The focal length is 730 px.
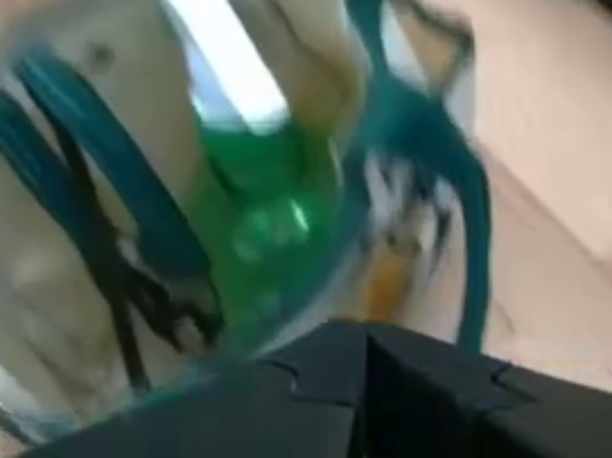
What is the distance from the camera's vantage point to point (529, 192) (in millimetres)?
328

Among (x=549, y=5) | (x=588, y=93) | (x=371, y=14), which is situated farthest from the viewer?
(x=549, y=5)

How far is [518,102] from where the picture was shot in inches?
13.94

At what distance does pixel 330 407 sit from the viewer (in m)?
0.064

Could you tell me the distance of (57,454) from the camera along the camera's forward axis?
0.160 feet

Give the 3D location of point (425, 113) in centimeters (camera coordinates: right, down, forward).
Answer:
(3.2, -3.1, 19.9)

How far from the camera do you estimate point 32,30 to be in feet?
0.854

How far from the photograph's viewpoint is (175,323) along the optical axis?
273 millimetres

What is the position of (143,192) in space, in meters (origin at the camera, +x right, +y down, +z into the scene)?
(-0.056, -0.012, 0.251)

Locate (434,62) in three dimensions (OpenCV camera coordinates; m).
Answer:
(0.042, -0.054, 0.240)

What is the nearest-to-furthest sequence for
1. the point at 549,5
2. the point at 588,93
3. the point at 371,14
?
the point at 371,14, the point at 588,93, the point at 549,5

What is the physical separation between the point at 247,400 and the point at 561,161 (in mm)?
296

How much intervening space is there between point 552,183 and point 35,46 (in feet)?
0.725

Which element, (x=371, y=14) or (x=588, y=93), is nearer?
(x=371, y=14)

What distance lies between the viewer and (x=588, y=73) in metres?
0.353

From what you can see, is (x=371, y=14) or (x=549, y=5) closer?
(x=371, y=14)

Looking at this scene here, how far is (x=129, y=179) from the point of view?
249 mm

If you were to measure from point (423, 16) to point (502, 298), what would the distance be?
0.403ft

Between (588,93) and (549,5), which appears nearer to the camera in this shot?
(588,93)

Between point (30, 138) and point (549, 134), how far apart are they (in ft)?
0.743

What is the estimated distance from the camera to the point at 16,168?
0.259 meters

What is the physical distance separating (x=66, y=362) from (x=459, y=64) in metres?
0.183
